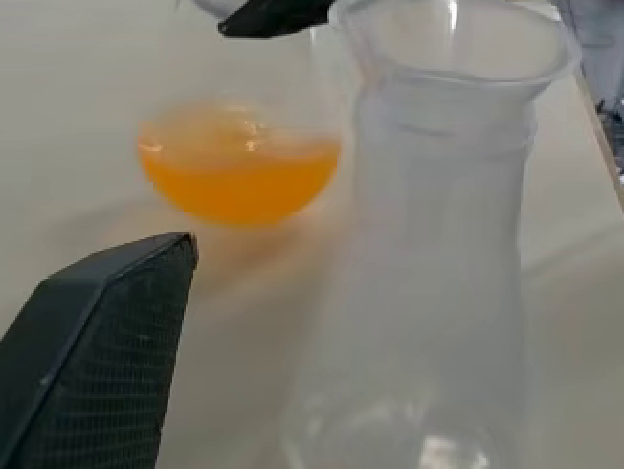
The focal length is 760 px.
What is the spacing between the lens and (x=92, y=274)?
80 millimetres

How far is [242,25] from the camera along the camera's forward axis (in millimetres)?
286

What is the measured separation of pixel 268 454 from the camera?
0.830ft

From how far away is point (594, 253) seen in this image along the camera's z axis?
374 mm

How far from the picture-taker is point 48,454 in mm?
65

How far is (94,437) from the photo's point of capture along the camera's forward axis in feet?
0.24

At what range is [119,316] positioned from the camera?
77mm
